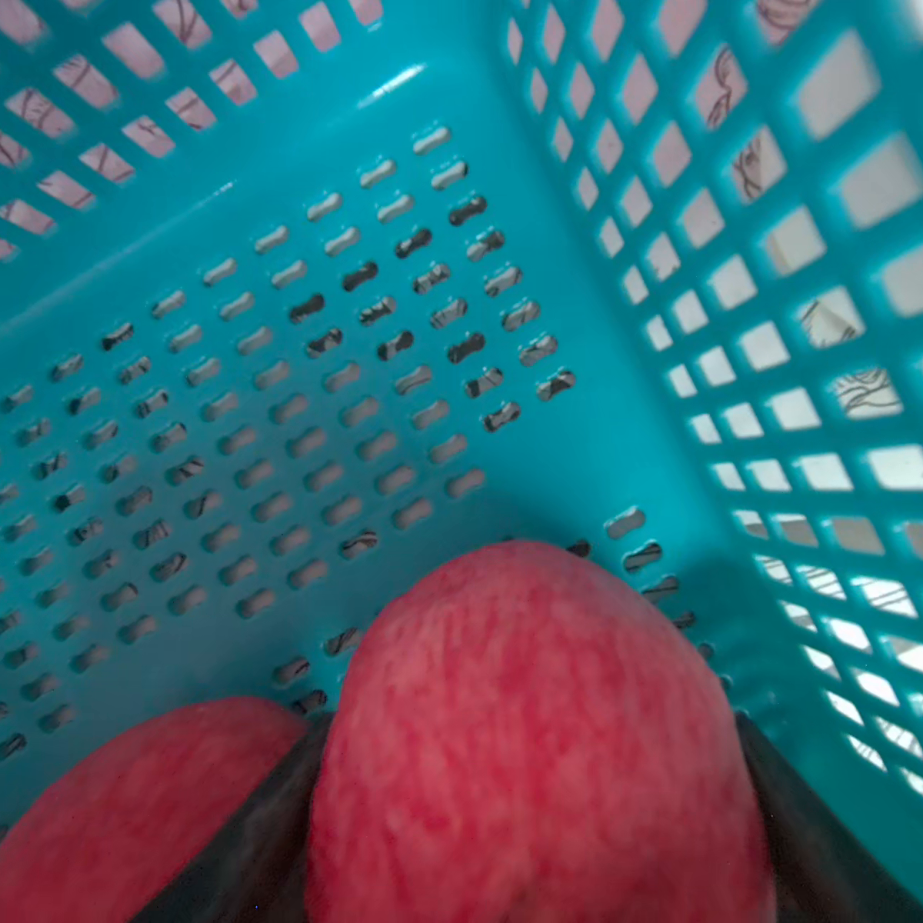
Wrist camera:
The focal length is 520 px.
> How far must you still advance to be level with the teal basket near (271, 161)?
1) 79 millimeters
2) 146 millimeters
1
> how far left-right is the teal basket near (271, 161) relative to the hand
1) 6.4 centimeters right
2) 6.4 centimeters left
2
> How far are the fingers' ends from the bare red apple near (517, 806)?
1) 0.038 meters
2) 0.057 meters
1
